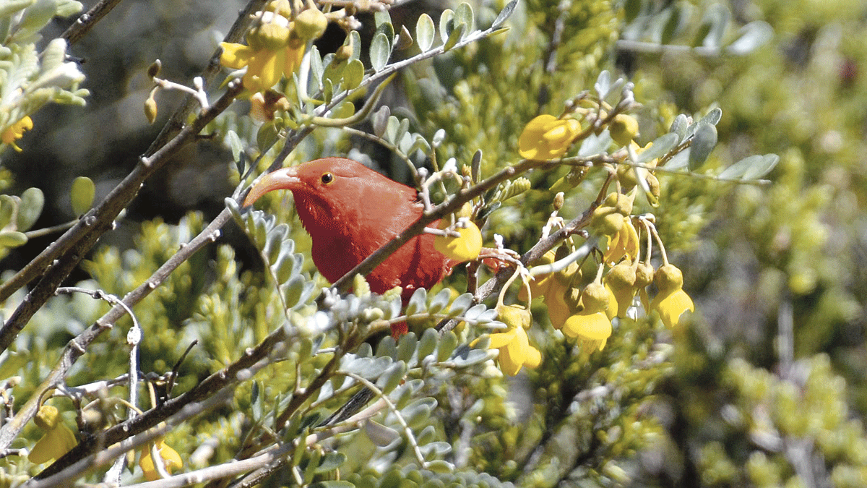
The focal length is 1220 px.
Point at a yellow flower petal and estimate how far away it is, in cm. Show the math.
Position in the image: (547, 137)
Opposite edges: (517, 148), (580, 125)
Size in the image = sqrt((580 - 517)**2 + (148 - 125)**2) = 67 px
Physical size ~ 2.8 cm
Distance from the camera = focal length * physical size / size in the image = 1220 * 2.8 / 67 = 51.0 cm
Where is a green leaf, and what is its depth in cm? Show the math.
Position in the image: (750, 168)
Opposite edges: (717, 176), (779, 160)
Size in the image = sqrt((779 - 717)**2 + (176 - 160)**2) = 64 px
Physical size ~ 2.8 cm
Distance from the camera = focal length * physical size / size in the image = 1220 * 2.8 / 64 = 53.4 cm
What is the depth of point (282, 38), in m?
0.491
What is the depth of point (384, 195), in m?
0.749
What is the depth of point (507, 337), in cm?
55.0
